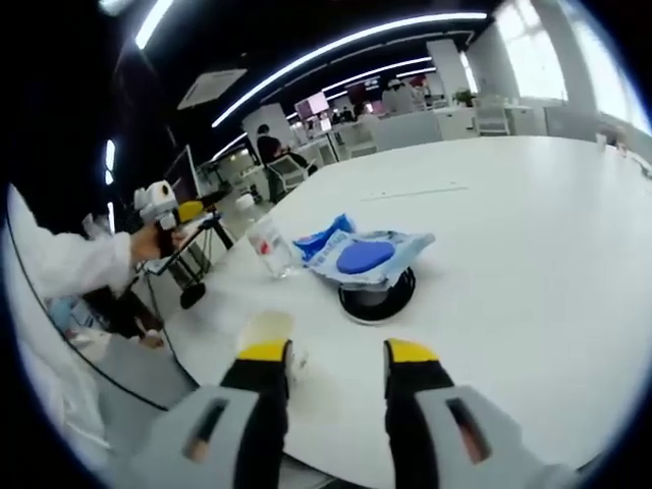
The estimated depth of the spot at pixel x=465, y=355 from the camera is 17.4 cm.
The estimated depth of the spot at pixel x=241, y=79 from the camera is 282.0 cm.
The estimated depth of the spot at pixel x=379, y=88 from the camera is 252.8 cm.
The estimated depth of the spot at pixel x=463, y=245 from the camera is 30.6 cm.
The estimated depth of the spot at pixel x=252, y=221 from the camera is 36.4 cm.
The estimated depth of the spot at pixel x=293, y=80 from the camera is 402.8 cm.
